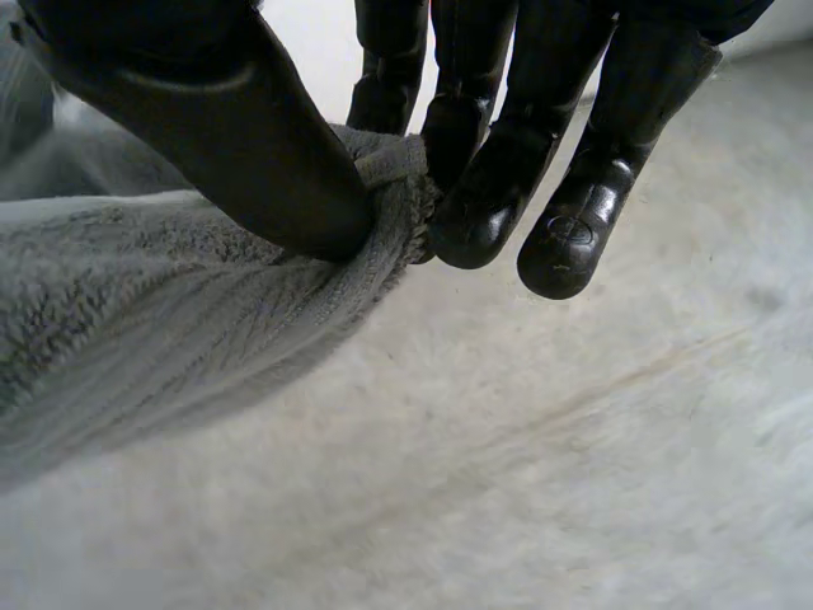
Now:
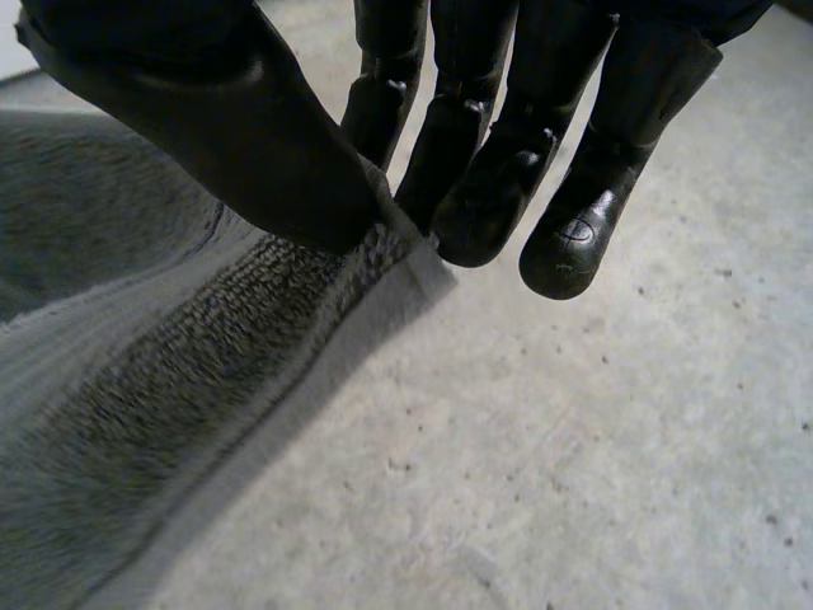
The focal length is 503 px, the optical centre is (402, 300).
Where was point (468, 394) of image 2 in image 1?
[645, 564]
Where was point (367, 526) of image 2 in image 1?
out of view
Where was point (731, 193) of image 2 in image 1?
out of view
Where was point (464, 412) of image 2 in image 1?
[639, 585]
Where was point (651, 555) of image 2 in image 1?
out of view
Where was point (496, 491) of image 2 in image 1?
out of view
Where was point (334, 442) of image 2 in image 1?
[491, 581]
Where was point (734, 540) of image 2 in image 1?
out of view
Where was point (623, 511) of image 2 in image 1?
out of view
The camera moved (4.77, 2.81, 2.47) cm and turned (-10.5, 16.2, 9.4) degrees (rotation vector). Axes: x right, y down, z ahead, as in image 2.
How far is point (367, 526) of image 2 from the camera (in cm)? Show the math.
Same point in image 1: out of view, so can't triangulate
Depth ≈ 47.8 cm
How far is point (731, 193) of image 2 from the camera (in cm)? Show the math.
Same point in image 1: out of view, so can't triangulate
Depth ≈ 75.8 cm
